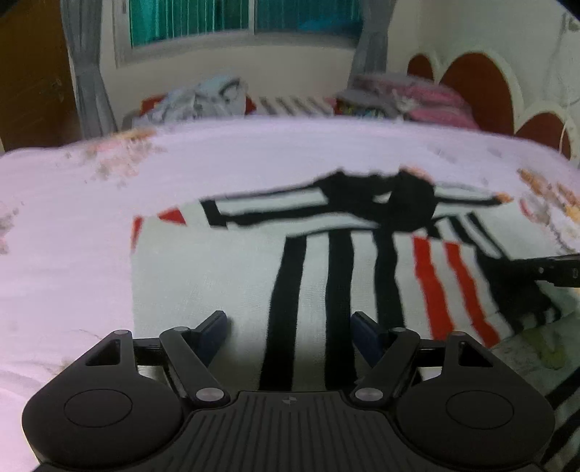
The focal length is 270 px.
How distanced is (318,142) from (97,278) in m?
0.322

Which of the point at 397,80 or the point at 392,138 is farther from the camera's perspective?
the point at 397,80

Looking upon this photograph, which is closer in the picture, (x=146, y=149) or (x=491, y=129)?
(x=146, y=149)

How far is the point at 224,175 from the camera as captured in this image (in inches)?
11.23

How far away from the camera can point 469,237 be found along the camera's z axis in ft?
0.760

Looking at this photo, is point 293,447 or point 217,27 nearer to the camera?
point 293,447

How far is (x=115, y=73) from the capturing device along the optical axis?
1175mm

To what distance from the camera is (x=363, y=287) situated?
18.0 cm

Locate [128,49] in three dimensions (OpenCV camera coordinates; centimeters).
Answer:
(-101.7, -126.2, 111.5)

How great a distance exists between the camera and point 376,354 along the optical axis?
0.105 metres

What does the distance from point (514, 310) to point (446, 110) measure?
1.094 m

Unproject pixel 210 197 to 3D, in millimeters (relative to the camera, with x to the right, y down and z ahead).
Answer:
(-76, -51, 249)

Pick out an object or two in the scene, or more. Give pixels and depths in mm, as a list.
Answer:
- striped shirt (232, 275): 181 mm
- bed (73, 225): 213 mm

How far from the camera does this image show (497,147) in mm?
481

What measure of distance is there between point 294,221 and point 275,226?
0.72 inches

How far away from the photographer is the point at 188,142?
13.71 inches

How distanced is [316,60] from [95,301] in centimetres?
190.9

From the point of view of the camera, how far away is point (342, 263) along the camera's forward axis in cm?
19.4
